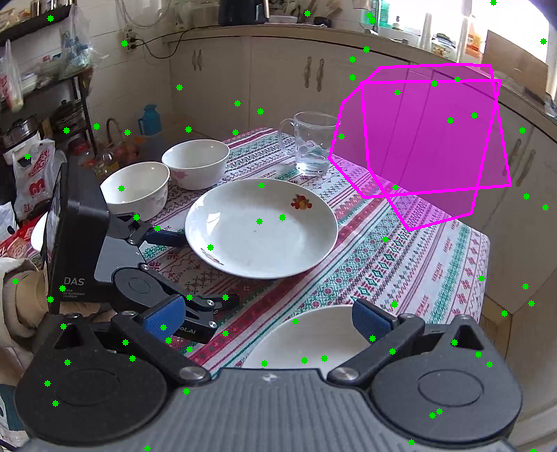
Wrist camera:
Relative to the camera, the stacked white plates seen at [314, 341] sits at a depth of 0.215m.
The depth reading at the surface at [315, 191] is 0.409m.
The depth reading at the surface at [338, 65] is 0.795m.
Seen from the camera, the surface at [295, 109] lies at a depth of 1.054m.
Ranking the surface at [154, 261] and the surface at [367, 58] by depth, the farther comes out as the surface at [367, 58].
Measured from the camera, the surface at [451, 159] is 0.697m away.
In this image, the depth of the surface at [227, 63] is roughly 1.141m.
